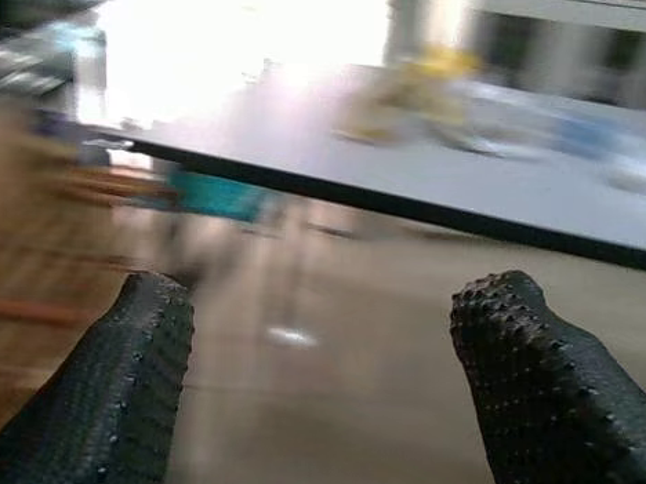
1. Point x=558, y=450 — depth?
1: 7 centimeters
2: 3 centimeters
1
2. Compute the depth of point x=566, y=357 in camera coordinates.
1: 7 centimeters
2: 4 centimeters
1
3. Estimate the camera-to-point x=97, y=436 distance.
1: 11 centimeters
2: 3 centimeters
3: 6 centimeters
3
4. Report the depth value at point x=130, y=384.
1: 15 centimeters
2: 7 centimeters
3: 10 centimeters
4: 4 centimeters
2
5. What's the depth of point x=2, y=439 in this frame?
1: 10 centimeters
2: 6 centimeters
2
